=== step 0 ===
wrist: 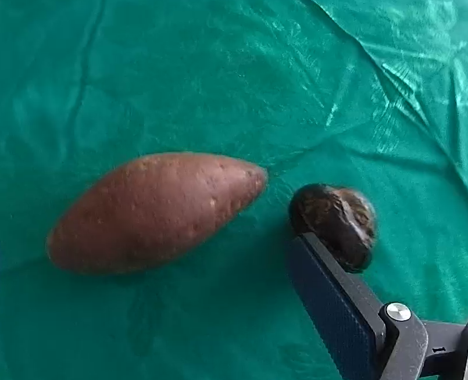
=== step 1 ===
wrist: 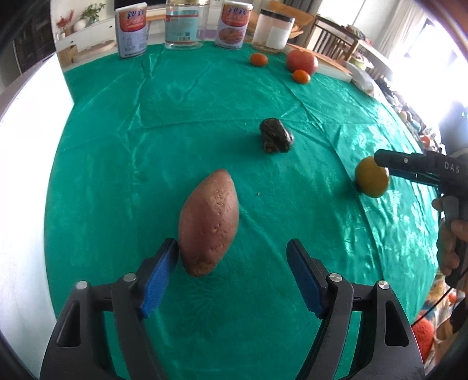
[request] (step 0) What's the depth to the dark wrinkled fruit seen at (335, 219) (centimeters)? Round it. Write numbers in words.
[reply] Thirteen centimetres.
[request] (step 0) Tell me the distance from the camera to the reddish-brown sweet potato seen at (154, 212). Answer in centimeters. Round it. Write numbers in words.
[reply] Twelve centimetres.
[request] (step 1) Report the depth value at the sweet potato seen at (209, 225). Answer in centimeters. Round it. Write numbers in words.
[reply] Eleven centimetres.
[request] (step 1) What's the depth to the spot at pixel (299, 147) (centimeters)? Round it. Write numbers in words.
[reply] Twenty centimetres.
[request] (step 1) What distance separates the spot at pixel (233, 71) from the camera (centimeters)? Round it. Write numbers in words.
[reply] Twenty-five centimetres.
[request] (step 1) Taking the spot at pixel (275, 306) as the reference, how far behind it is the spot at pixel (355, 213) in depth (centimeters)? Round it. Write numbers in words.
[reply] Five centimetres.
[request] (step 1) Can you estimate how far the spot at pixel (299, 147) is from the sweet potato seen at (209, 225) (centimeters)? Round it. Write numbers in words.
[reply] Fifteen centimetres.
